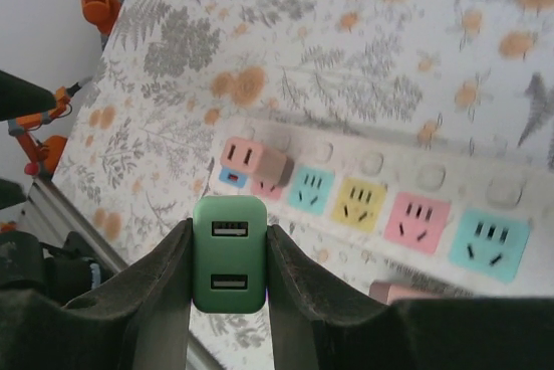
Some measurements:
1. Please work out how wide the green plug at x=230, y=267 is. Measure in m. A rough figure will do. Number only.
0.02
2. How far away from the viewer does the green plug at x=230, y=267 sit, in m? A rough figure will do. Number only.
0.13
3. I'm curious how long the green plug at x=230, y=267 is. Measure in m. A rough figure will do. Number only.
0.04
